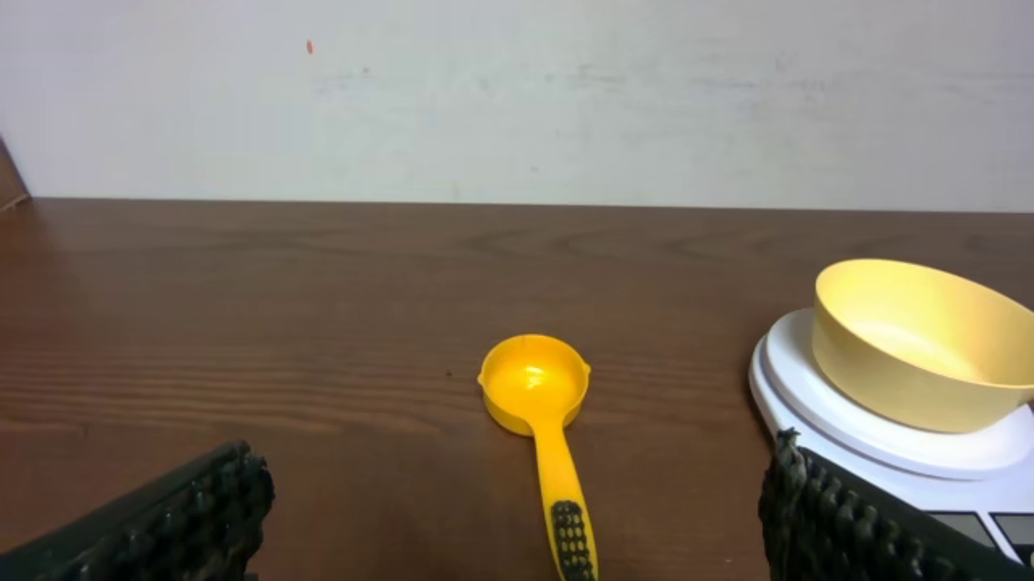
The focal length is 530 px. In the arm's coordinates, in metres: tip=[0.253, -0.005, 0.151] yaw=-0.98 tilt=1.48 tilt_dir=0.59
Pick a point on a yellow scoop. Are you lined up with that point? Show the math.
Yellow scoop: at (533, 378)
Going straight down, the gripper lands: below the image
Error right in the image ≈ 0.012 m
Error up in the image ≈ 0.205 m
Image right, in the arm's axes = (cos(yaw), sin(yaw)) = (cos(-0.98), sin(-0.98)) = (0.557, -0.830)
Image up, in the arm's axes = (-sin(yaw), cos(yaw)) = (0.830, 0.557)
Move = error right × image right + error up × image up = 0.012 × (0.557, -0.830) + 0.205 × (0.830, 0.557) = (0.177, 0.104) m
Target = tip + move = (0.253, -0.005) + (0.177, 0.104) = (0.430, 0.099) m
Distance to move = √(0.177² + 0.104²) = 0.205 m
Lined up (within 0.02 m)? 0.205 ≥ 0.02, so no
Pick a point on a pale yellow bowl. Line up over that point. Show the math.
Pale yellow bowl: at (921, 336)
Going straight down, the gripper lands: below the image
Error right in the image ≈ 0.256 m
Error up in the image ≈ 0.202 m
Image right, in the arm's axes = (cos(yaw), sin(yaw)) = (cos(-0.98), sin(-0.98)) = (0.557, -0.830)
Image up, in the arm's axes = (-sin(yaw), cos(yaw)) = (0.830, 0.557)
Move = error right × image right + error up × image up = 0.256 × (0.557, -0.830) + 0.202 × (0.830, 0.557) = (0.310, -0.100) m
Target = tip + move = (0.253, -0.005) + (0.310, -0.100) = (0.563, -0.105) m
Distance to move = √(0.310² + (-0.100)²) = 0.326 m
Lined up before moving (within 0.02 m)? 0.326 ≥ 0.02, so no
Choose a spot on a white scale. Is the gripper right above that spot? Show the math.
White scale: at (960, 475)
Going straight down, the gripper lands: below the image
Error right in the image ≈ 0.224 m
Error up in the image ≈ 0.111 m
Image right, in the arm's axes = (cos(yaw), sin(yaw)) = (cos(-0.98), sin(-0.98)) = (0.557, -0.830)
Image up, in the arm's axes = (-sin(yaw), cos(yaw)) = (0.830, 0.557)
Move = error right × image right + error up × image up = 0.224 × (0.557, -0.830) + 0.111 × (0.830, 0.557) = (0.217, -0.124) m
Target = tip + move = (0.253, -0.005) + (0.217, -0.124) = (0.470, -0.129) m
Distance to move = √(0.217² + (-0.124)²) = 0.250 m
Lined up (within 0.02 m)? 0.250 ≥ 0.02, so no
